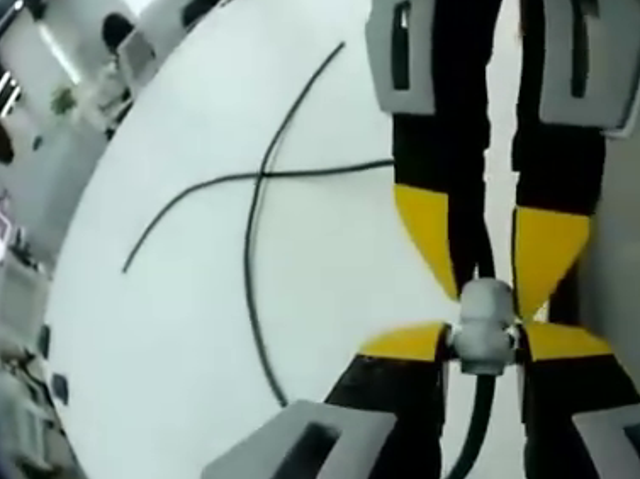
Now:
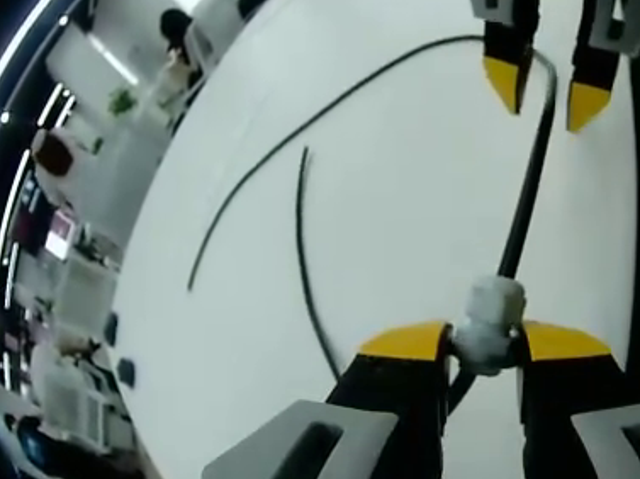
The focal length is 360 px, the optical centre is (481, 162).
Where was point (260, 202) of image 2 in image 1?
[191, 223]
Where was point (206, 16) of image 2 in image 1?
[151, 20]
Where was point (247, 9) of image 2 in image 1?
[189, 18]
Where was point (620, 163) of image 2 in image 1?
hidden
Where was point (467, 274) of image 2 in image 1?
[391, 304]
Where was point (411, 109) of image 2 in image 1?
[340, 136]
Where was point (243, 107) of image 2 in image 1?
[179, 122]
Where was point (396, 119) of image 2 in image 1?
[325, 146]
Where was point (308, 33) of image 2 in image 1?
[246, 50]
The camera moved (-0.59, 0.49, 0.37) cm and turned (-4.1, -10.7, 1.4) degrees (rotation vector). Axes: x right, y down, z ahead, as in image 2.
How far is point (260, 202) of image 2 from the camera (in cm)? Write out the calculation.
Match in image 1: (191, 223)
Lens distortion: too large to triangulate
Estimated depth ≈ 39.0 cm
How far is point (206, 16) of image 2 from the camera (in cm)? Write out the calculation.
Match in image 1: (151, 20)
Lens distortion: too large to triangulate
Estimated depth ≈ 166.3 cm
